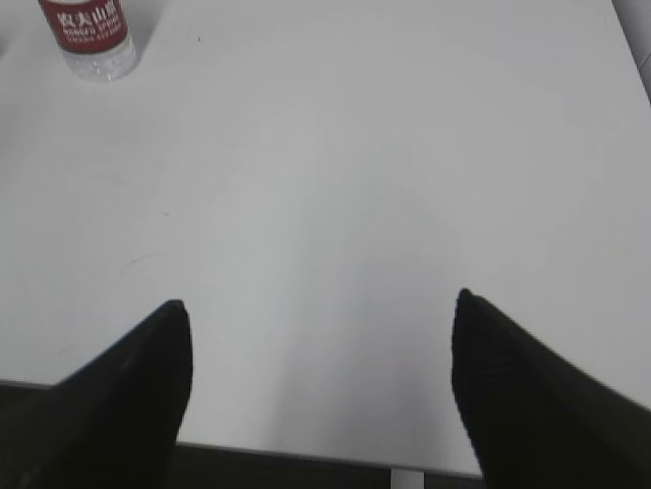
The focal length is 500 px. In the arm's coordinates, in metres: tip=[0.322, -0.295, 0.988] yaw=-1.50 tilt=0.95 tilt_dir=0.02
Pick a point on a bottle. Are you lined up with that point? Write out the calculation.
Bottle: at (93, 35)
Spot straight below the gripper: (294, 442)
Gap right in the image ≈ -0.178 m
Gap up in the image ≈ 0.320 m
Image right, in the arm's axes = (cos(yaw), sin(yaw)) = (cos(-1.50), sin(-1.50)) = (0.071, -0.997)
Image up, in the arm's axes = (-sin(yaw), cos(yaw)) = (0.997, 0.071)
Move = gap right · image right + gap up · image up = -0.178 · (0.071, -0.997) + 0.320 · (0.997, 0.071) = (0.306, 0.200) m
Target = tip + move = (0.322, -0.295) + (0.306, 0.200) = (0.628, -0.095) m
Length of the move = √(0.306² + 0.200²) = 0.366 m
Lined up (within 0.02 m)? 0.366 ≥ 0.02, so no
